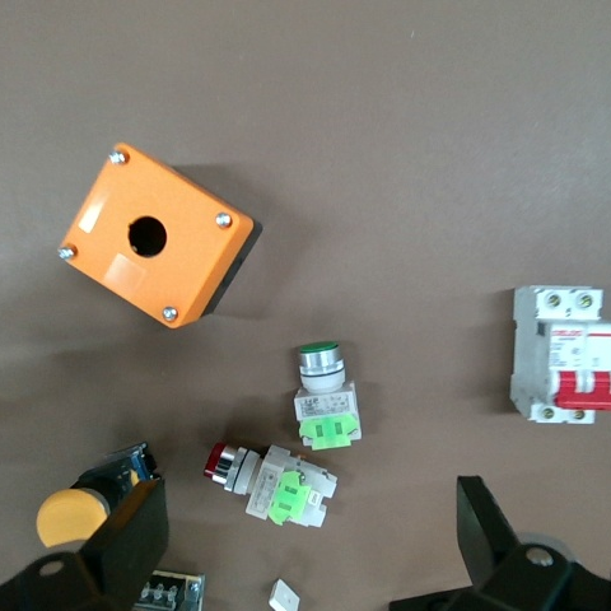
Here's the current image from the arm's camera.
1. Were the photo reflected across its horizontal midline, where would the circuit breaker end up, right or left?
Right.
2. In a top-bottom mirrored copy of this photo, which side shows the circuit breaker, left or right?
Right.
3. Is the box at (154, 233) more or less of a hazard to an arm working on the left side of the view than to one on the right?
More.
